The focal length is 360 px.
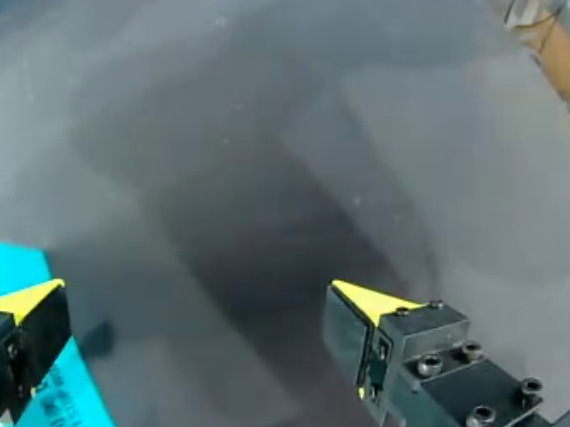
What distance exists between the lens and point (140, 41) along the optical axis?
1.207 feet

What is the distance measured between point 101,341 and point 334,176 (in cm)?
28.1

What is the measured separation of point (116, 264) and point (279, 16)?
1.078 ft

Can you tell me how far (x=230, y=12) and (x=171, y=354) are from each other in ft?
1.249

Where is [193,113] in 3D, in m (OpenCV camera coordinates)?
(-0.094, -0.103, 0.352)

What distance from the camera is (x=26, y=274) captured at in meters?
0.281

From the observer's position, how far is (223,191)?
0.340 m

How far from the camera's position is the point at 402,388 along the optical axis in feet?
0.248

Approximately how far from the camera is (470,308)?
32.5 centimetres

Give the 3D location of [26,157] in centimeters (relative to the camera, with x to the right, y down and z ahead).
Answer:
(-30.2, -5.8, 34.2)

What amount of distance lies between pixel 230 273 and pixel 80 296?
15.7 centimetres

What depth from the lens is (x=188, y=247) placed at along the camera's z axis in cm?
33.0

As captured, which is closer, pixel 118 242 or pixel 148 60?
pixel 118 242

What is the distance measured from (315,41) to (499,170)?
0.828ft

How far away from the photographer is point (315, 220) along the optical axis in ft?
1.105

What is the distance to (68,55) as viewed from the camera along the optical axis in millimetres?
365

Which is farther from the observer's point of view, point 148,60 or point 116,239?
point 148,60

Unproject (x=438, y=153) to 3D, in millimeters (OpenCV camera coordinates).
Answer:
(162, -54, 349)

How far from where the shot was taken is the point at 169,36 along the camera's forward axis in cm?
36.9

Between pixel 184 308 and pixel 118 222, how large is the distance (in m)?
0.110

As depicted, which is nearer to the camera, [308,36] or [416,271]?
[416,271]
